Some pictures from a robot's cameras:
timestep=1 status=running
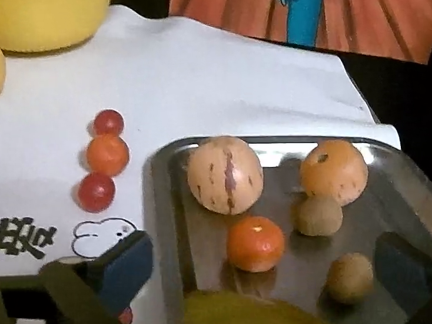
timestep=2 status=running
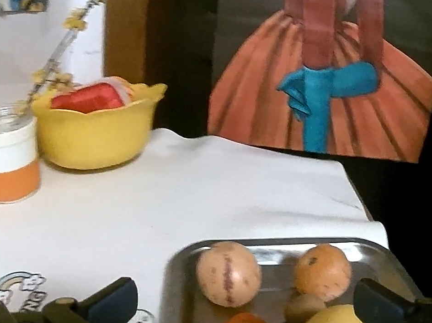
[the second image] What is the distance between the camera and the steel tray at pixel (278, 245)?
It's roughly 312 millimeters from the lens.
